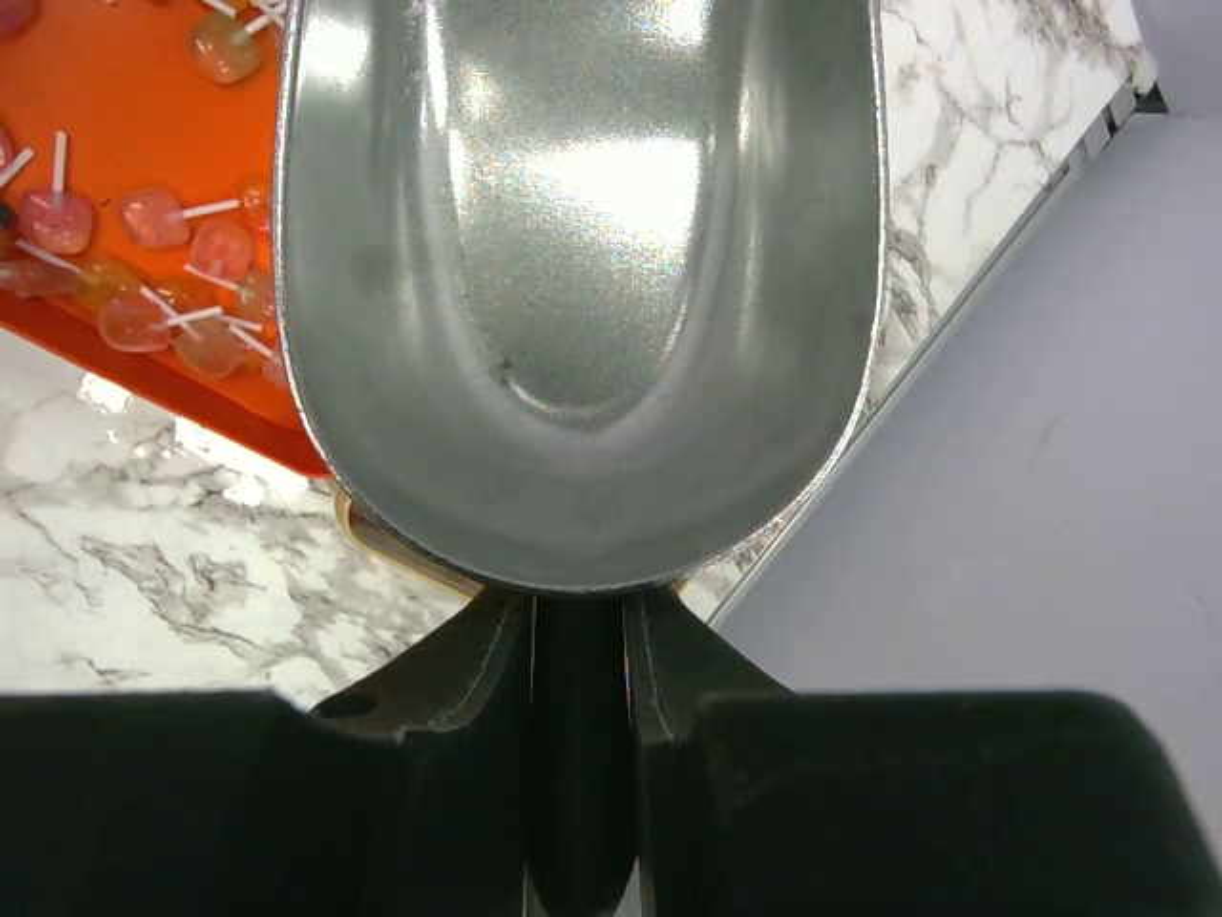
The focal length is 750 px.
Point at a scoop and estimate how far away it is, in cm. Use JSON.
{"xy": [579, 228], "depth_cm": 11.3}
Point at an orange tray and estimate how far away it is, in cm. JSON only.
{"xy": [100, 71], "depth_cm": 25.5}
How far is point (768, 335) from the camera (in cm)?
11.2
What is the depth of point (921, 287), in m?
0.479
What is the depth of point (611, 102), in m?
0.111
